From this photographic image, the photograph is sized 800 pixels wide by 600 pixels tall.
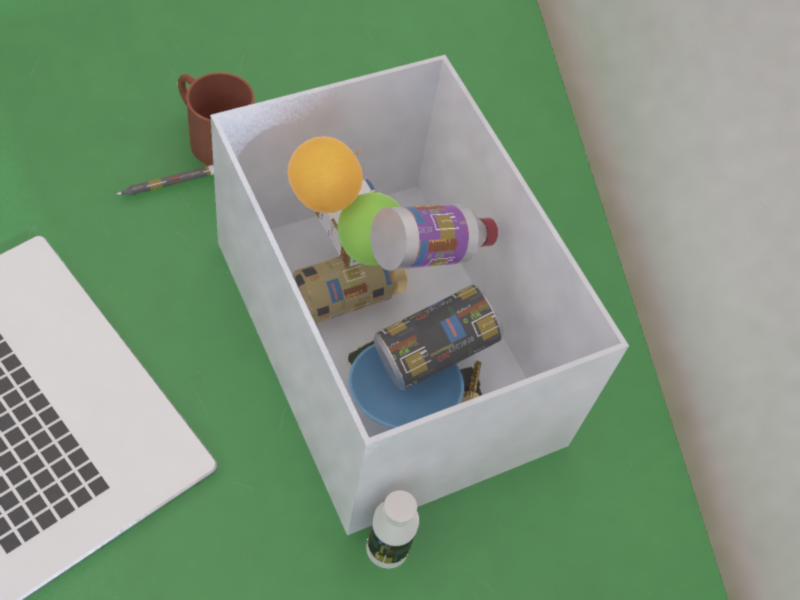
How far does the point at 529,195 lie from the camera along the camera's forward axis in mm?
1024

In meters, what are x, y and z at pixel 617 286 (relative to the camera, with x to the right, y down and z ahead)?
(0.259, -0.016, 1.250)

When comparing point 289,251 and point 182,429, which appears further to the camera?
point 289,251

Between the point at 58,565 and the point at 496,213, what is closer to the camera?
the point at 58,565

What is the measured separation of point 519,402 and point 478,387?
19.6 centimetres

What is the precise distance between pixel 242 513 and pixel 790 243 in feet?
1.925

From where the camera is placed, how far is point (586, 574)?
3.466 ft

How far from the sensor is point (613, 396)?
3.836 feet

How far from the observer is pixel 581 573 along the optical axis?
41.59 inches

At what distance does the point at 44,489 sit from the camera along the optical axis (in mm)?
1027

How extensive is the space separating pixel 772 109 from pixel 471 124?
0.975 feet

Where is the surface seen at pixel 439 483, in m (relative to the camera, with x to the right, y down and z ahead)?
(0.039, 0.182, 1.041)

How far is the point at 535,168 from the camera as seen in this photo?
133.3cm

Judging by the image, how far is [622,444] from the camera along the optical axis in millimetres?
1139

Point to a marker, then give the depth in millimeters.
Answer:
(168, 180), 1244 millimeters

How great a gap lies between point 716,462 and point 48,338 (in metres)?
0.730

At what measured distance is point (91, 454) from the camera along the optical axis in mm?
1052

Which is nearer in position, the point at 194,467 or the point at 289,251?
the point at 194,467
